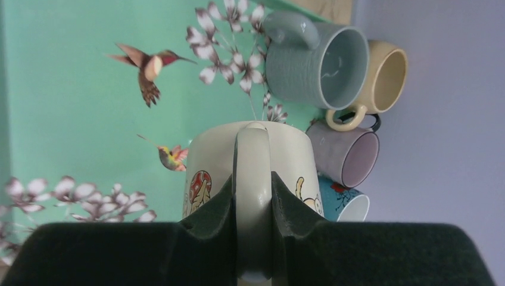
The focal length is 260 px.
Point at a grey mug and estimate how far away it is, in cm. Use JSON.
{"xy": [316, 64], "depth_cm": 26.2}
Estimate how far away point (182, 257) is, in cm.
3.9
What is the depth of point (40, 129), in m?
0.215
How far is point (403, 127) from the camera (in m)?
0.401
